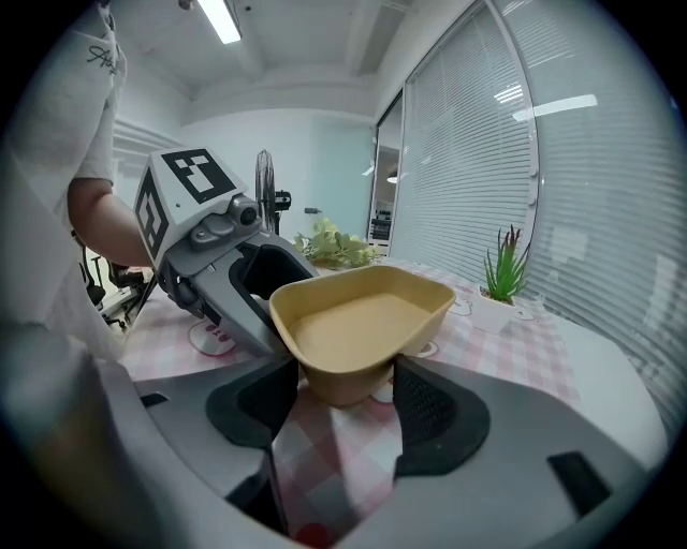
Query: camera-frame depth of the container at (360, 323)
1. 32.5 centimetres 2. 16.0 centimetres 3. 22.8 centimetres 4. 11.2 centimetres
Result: 2. 16.0 centimetres
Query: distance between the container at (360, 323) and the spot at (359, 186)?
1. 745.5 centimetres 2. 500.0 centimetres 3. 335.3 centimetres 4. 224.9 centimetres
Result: 4. 224.9 centimetres
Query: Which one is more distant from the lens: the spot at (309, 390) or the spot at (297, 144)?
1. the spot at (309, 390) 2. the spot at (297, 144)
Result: 2. the spot at (297, 144)
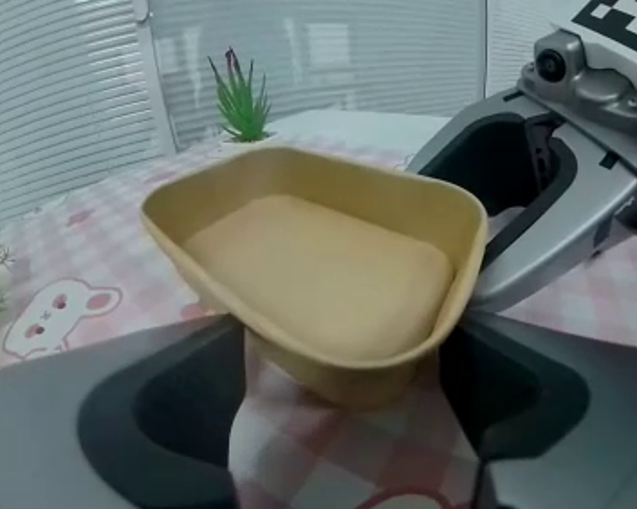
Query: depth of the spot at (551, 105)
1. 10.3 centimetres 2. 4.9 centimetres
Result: 1. 10.3 centimetres
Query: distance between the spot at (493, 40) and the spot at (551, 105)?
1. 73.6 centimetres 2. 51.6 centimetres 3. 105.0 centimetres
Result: 3. 105.0 centimetres
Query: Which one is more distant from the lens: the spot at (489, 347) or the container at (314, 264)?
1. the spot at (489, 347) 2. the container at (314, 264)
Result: 2. the container at (314, 264)
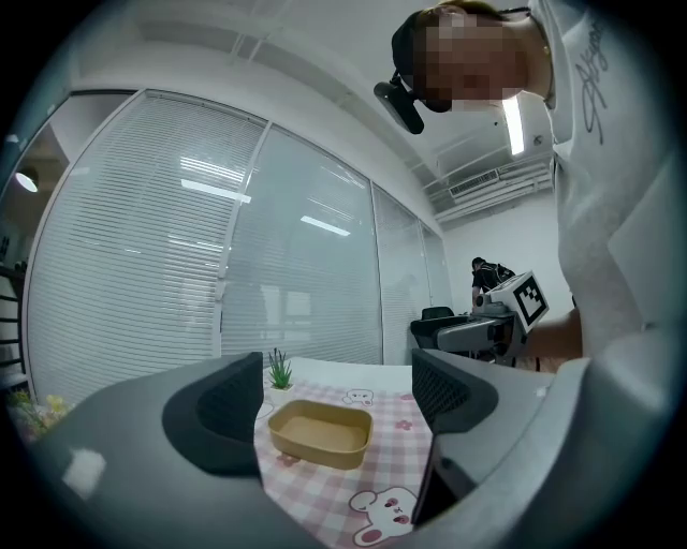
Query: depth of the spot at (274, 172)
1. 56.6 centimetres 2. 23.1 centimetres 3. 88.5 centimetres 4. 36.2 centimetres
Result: 3. 88.5 centimetres
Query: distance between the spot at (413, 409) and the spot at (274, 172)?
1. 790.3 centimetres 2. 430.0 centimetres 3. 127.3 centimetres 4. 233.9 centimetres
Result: 3. 127.3 centimetres
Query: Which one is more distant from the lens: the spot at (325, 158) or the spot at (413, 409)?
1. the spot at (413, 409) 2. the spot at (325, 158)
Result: 2. the spot at (325, 158)
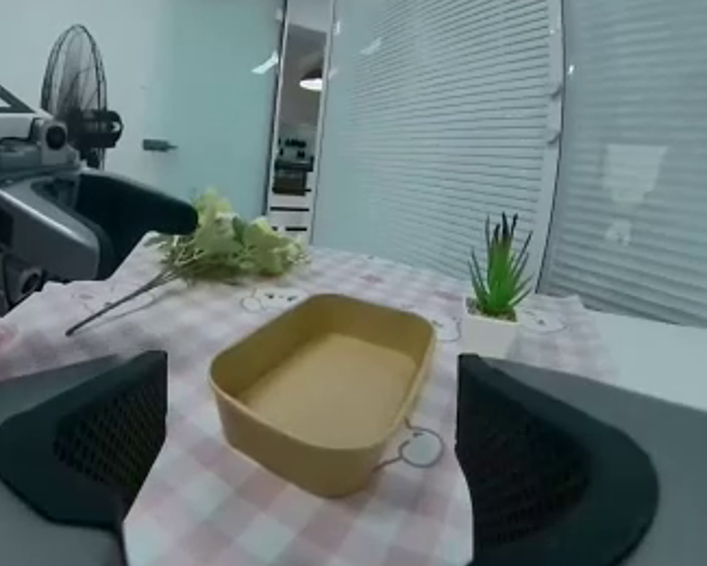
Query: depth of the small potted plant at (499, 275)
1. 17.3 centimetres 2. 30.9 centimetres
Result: 2. 30.9 centimetres
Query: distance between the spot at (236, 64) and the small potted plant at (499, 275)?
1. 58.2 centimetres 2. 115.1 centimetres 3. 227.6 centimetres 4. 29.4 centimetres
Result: 3. 227.6 centimetres
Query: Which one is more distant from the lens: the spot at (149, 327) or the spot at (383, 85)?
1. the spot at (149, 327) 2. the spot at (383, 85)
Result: 2. the spot at (383, 85)
